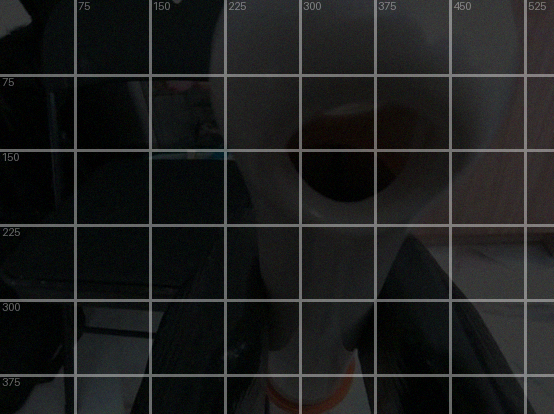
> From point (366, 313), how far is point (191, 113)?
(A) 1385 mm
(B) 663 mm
A
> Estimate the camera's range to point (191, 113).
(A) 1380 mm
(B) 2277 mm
A
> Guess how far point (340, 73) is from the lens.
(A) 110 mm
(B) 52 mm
B
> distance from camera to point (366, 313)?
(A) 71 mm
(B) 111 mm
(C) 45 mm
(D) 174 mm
A
